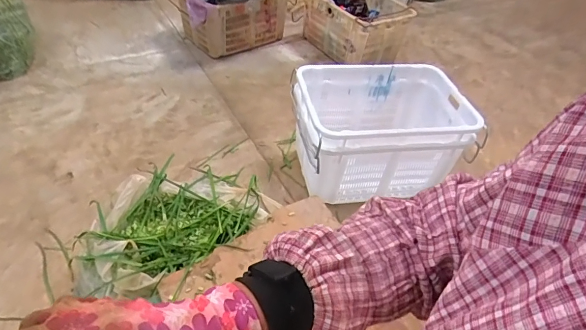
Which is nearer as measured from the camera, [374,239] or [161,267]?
[374,239]

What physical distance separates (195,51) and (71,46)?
76.2cm

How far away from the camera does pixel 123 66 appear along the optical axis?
225.7 cm

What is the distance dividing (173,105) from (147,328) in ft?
6.564

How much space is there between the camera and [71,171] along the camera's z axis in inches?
64.80

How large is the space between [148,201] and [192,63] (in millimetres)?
1376

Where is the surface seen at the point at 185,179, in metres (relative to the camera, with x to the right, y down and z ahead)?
(-0.476, 0.064, 1.700)

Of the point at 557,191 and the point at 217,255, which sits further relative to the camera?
the point at 217,255

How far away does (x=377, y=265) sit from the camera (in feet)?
1.023

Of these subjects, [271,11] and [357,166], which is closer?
[357,166]

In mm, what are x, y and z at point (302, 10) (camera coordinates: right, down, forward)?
(70, -1095, 2710)

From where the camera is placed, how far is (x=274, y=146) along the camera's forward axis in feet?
6.462

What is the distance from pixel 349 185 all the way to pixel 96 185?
3.519ft

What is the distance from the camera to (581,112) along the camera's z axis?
22.7cm

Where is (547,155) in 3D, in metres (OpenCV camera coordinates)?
(0.153, -0.006, 0.230)

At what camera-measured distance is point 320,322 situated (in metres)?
0.283

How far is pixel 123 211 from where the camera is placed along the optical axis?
1.210 metres

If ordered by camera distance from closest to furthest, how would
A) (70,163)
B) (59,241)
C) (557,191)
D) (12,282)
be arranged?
(557,191) < (12,282) < (59,241) < (70,163)

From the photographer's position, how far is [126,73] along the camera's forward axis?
2.229m

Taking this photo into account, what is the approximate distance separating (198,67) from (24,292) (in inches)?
59.03

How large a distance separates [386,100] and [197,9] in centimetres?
117.1

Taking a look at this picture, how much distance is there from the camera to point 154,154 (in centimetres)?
179.4

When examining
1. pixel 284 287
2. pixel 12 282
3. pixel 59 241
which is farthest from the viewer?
pixel 59 241
